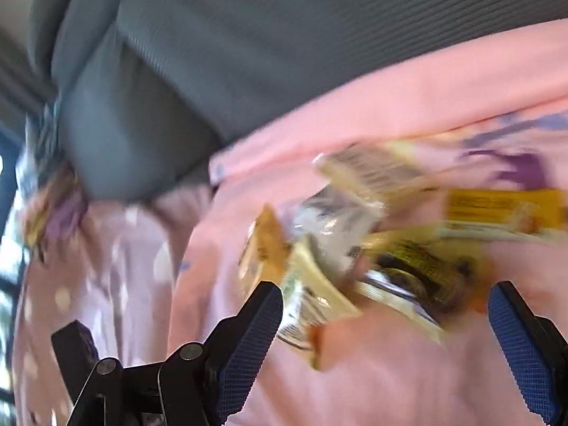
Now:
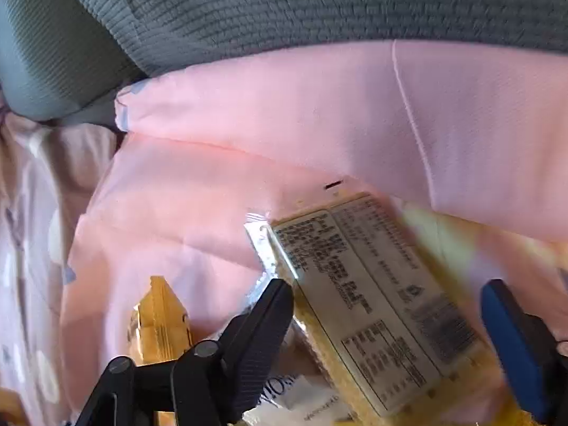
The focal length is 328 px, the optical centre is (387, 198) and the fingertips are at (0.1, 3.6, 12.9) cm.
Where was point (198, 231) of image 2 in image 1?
[284, 200]
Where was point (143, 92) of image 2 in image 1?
[233, 149]
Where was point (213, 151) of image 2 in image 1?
[288, 162]
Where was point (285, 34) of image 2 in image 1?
[329, 85]
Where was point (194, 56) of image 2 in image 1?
[270, 115]
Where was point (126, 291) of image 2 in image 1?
[232, 255]
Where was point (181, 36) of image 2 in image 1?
[262, 105]
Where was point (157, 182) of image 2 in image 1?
[254, 187]
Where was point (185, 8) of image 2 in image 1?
[267, 87]
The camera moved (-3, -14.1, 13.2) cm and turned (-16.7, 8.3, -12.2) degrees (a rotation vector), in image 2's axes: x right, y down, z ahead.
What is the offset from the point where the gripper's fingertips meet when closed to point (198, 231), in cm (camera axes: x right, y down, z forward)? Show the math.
Same point in image 1: (284, 200)
Lens distortion: large, but it has little effect on this depth
Corrected for the turn = (284, 200) rotated by (16.7, -8.3, 12.2) degrees = (235, 69)
Parallax in y = 69 - 231 = -162 px
Pixels from centre = 69 - 198 = -129 px
Depth = (focal length * move down - pixels from centre * move ahead) / parallax = (328 * (-14.1) - (-129) * 13.2) / (-162) = (-4624.8 - (-1702.8)) / (-162) = -2922 / (-162) = 18.0 cm
Right of the camera ~ -11.8 cm
Down from the camera ~ 2.1 cm
Offset = (right, down, depth) - fingertips = (-11.8, 2.1, 18.0) - (0.1, 3.6, 12.9) = (-11.9, -1.5, 5.1) cm
Between the fingers? no
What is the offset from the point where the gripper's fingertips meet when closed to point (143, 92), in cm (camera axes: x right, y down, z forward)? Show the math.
Same point in image 1: (233, 149)
Lens distortion: too large to triangulate
Depth by eye ~ 21.4 cm
Right of the camera ~ -21.1 cm
Down from the camera ~ -9.2 cm
Offset = (right, down, depth) - fingertips = (-21.1, -9.2, 21.4) - (0.1, 3.6, 12.9) = (-21.2, -12.8, 8.5) cm
Between the fingers? no
